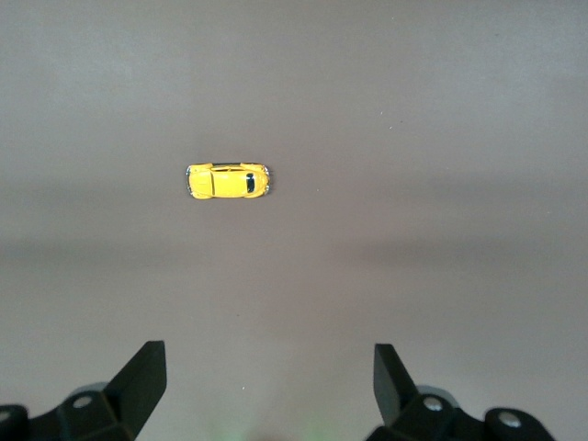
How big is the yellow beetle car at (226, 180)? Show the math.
Physical size: about 10.9 cm
Opposite edges: (187, 181), (269, 179)
Size in pixels = sqrt((269 - 187)^2 + (181 - 179)^2) = 82 px
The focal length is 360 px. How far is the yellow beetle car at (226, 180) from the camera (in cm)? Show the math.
Depth = focal length * physical size / size in pixels = 360 * 10.9 / 82 = 47.9 cm
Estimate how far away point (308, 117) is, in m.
0.468
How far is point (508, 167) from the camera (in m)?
0.482
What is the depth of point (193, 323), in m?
0.559
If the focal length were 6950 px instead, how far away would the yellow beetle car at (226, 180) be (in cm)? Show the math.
Depth = focal length * physical size / size in pixels = 6950 * 10.9 / 82 = 923.8 cm
